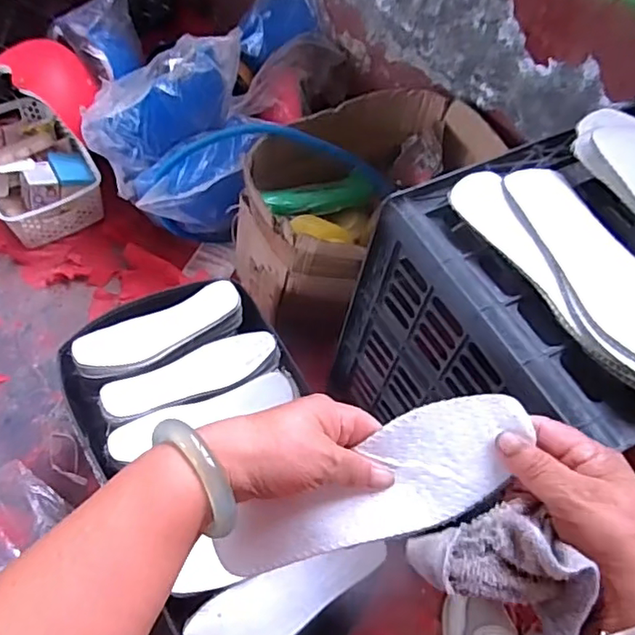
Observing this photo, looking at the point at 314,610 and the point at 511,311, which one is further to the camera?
the point at 314,610

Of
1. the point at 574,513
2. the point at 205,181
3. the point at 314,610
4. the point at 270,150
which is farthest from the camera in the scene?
the point at 205,181

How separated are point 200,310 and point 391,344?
285 mm

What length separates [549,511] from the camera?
32.8 cm

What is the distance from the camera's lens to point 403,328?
59.0cm

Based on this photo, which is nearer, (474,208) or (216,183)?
(474,208)

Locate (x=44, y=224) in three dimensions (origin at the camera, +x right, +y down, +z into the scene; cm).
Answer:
(-49.5, -16.6, 100.8)

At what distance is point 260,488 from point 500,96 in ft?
2.624

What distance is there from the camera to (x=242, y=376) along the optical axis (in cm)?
71.8

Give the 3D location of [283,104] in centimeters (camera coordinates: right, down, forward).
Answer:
(-6.1, -35.0, 98.6)

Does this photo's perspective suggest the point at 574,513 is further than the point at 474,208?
No

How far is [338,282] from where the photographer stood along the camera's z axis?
0.811 meters

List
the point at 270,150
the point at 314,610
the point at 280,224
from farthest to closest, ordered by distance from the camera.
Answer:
the point at 270,150 > the point at 280,224 > the point at 314,610

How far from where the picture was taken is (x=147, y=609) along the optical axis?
0.897ft

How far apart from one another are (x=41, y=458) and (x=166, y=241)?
47.4 cm

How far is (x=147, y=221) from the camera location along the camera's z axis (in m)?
1.101

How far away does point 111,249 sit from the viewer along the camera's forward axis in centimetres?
102.7

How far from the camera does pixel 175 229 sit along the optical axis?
1.008 metres

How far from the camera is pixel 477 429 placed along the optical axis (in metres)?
0.359

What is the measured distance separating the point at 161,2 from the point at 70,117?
58.2 centimetres

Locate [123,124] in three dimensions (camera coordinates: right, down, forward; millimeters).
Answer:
(-296, -290, 870)

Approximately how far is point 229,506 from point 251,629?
337mm

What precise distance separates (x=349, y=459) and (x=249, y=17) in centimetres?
102.5
